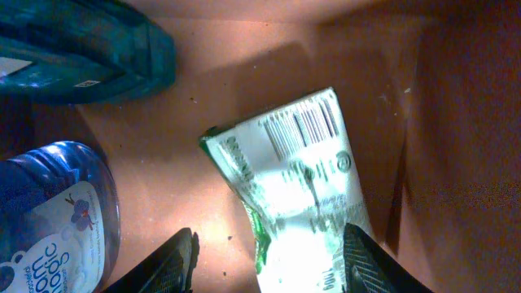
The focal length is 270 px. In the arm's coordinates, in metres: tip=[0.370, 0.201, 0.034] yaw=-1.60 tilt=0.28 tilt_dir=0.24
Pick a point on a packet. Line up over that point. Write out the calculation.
Packet: at (297, 179)
Spot straight below the gripper: (259, 227)
Offset right in the image: about 0.014 m
Offset up in the image: about 0.021 m
Image right, in the arm's axes = (cos(yaw), sin(yaw)) = (cos(-1.60), sin(-1.60)) = (-0.029, -1.000)
Image up, in the arm's axes = (-sin(yaw), cos(yaw)) = (1.000, -0.029)
Move = offset right * image right + offset up * image up = 0.014 * (-0.029, -1.000) + 0.021 * (1.000, -0.029) = (0.021, -0.015) m
Target = tip + move = (0.370, 0.201) + (0.021, -0.015) = (0.391, 0.186) m
Distance to move = sqrt(0.021^2 + (-0.015)^2) = 0.026 m
Lined up to begin with (within 0.02 m)? 0.026 >= 0.02, so no
